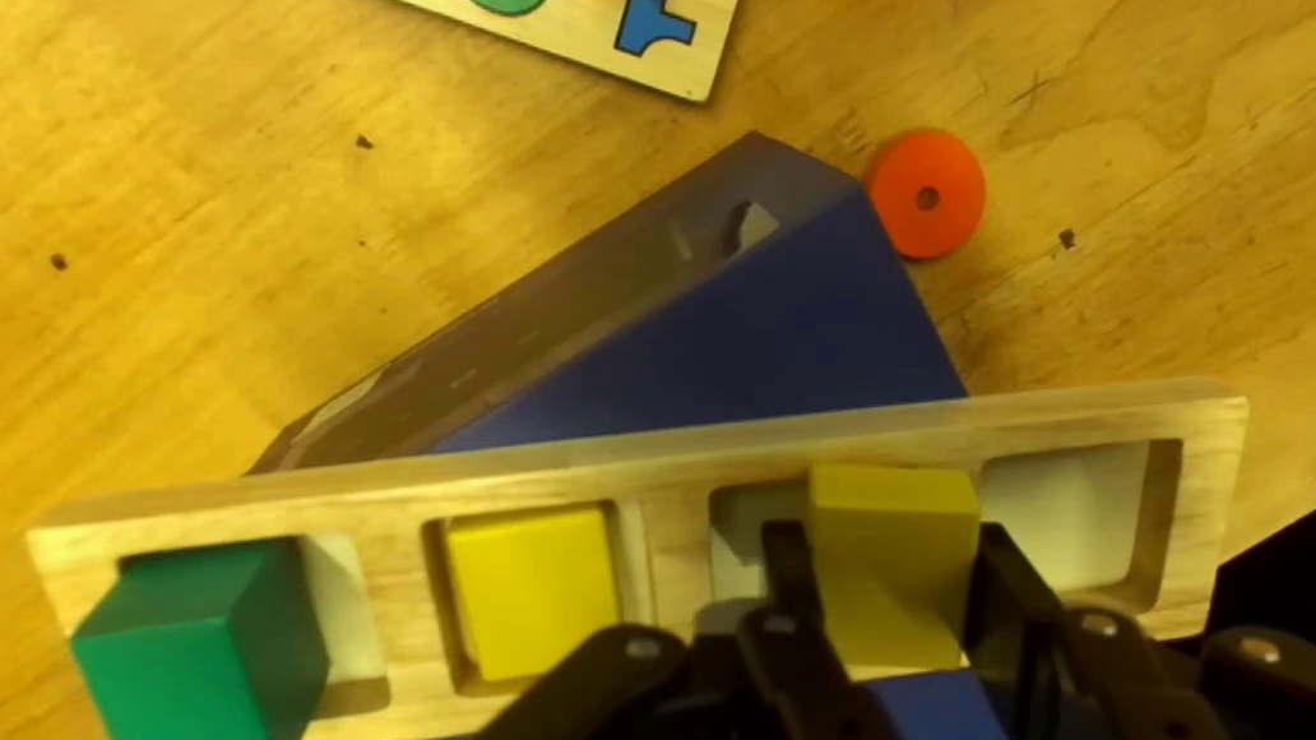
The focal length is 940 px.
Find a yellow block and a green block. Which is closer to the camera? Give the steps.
Yellow block: pixel (529, 556), depth ≈ 16.8 cm
Green block: pixel (200, 656), depth ≈ 14.4 cm
Comparison: 14.4 < 16.8
Closer to the camera: green block
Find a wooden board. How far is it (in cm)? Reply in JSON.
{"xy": [365, 512], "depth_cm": 16.0}
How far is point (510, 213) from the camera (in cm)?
27.3
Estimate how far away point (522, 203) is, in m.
0.272
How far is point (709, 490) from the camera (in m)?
0.167
